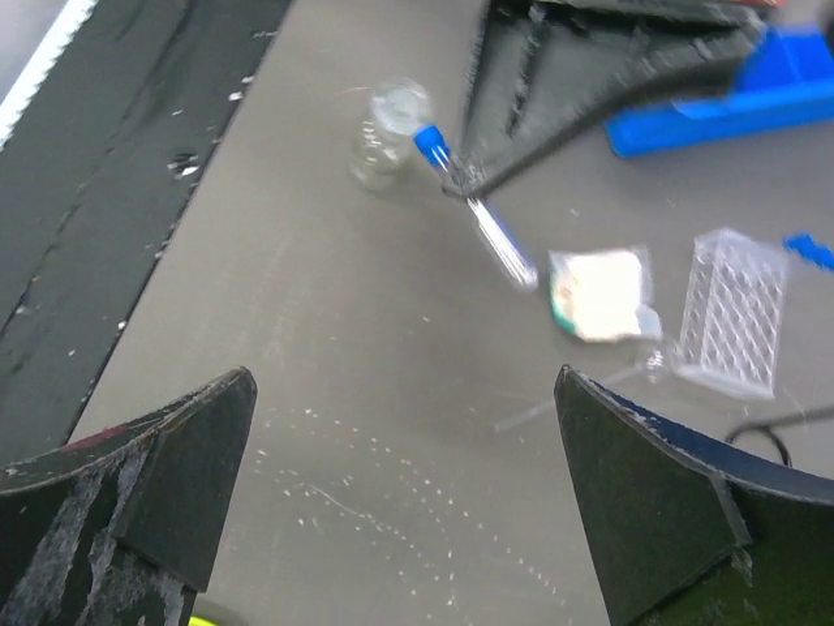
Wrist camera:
Does the blue bin at <760, 104> sit right of your fingertips?
Yes
moving the blue cap at <430, 142> right: does that increase its distance from the gripper?
Yes
Looking at the blue cap at <430, 142>, would the blue bin at <760, 104> have to come closer to the camera or go farther from it to end up there?
closer
